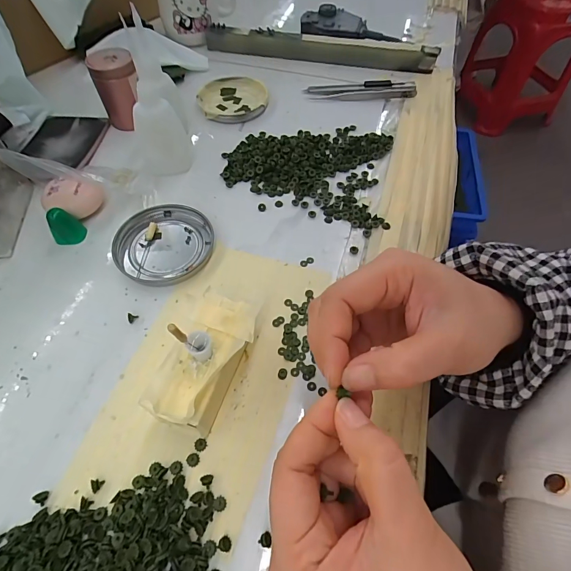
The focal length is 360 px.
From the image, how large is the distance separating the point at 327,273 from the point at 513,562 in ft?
0.67

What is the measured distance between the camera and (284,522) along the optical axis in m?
0.14

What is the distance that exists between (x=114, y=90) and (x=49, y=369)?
274mm

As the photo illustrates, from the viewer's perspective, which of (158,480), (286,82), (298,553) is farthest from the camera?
(286,82)

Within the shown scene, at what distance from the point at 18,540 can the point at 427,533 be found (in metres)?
0.20

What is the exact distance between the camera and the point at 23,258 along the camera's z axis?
292mm

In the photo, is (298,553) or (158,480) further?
(158,480)

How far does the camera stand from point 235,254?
0.29 meters

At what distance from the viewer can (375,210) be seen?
0.32m

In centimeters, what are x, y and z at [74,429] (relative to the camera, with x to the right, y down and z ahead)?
(-13.0, 8.9, 22.2)

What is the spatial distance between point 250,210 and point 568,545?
0.30m

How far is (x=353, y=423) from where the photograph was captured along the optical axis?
157mm

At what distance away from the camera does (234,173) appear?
34.0cm

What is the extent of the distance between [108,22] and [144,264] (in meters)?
0.40

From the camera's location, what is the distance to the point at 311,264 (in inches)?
11.41

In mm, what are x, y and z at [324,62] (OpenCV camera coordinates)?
(51, -292, 459)

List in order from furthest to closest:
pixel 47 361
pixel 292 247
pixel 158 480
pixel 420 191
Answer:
pixel 420 191 > pixel 292 247 > pixel 47 361 > pixel 158 480

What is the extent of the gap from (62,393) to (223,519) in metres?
0.13

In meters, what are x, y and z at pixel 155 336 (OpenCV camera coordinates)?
(-0.093, 0.036, 0.255)

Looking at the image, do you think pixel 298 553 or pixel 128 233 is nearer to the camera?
pixel 298 553

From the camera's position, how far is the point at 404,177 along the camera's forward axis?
341mm

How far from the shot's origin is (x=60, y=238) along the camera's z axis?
296mm

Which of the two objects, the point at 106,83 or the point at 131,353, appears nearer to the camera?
the point at 131,353
